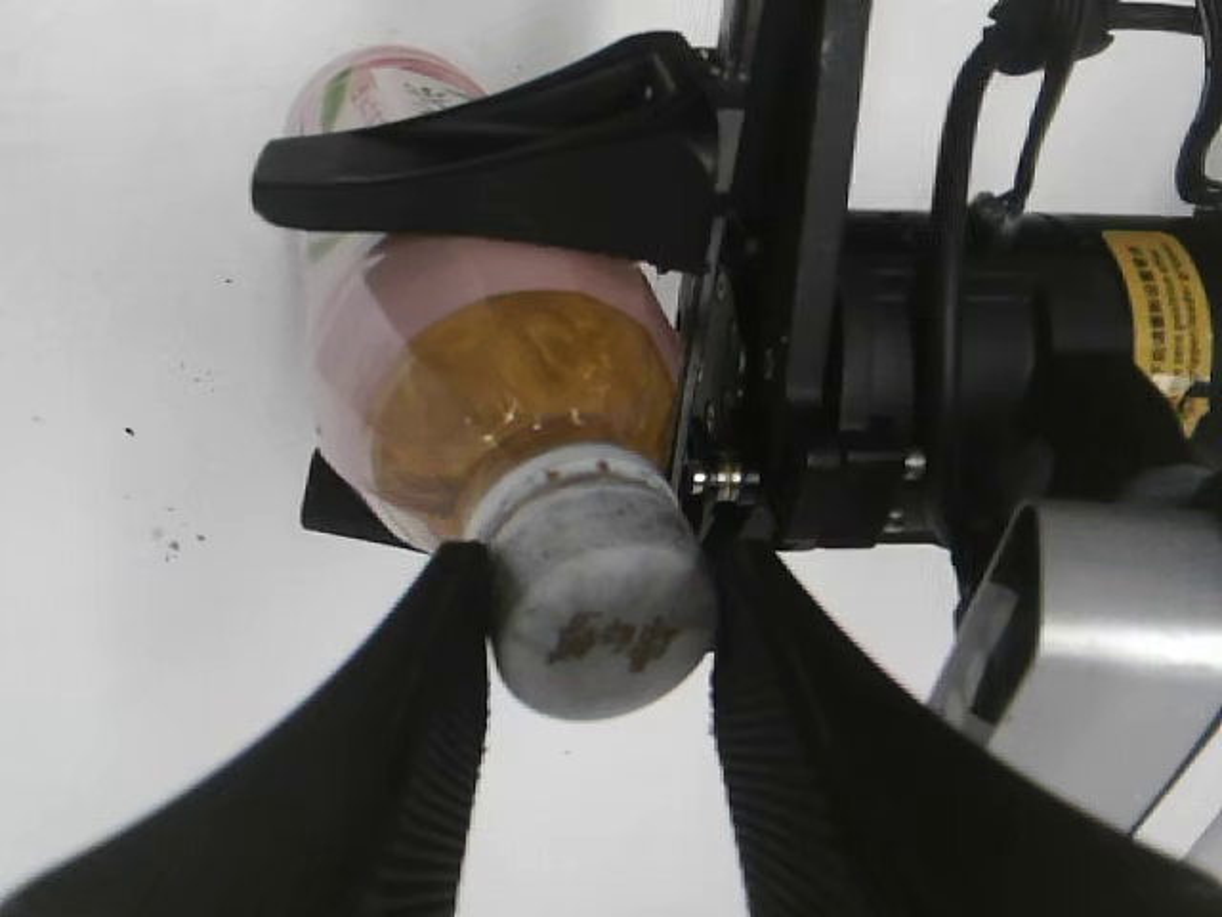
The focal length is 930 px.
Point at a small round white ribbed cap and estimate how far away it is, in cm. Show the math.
Location: (594, 598)
Edge pixels: (546, 452), (632, 711)
Span in the image = sqrt((632 - 546)**2 + (711 - 452)**2) = 273 px
Physical span ~ 3.4 cm
Depth = focal length * physical span / span in the image = 930 * 3.4 / 273 = 11.6 cm
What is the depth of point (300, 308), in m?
0.313
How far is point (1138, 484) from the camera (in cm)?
12.8
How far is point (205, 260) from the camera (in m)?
0.298
